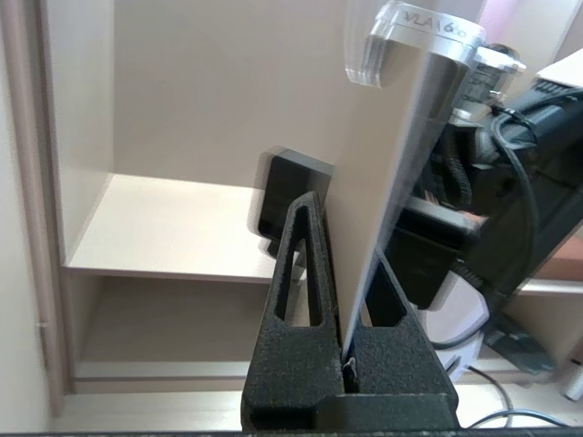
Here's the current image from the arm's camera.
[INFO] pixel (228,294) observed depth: 50.9 in
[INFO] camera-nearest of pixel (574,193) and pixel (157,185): pixel (574,193)
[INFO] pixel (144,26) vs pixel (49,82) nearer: pixel (49,82)
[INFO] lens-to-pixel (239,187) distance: 49.1 in
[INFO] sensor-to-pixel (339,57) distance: 41.7 in
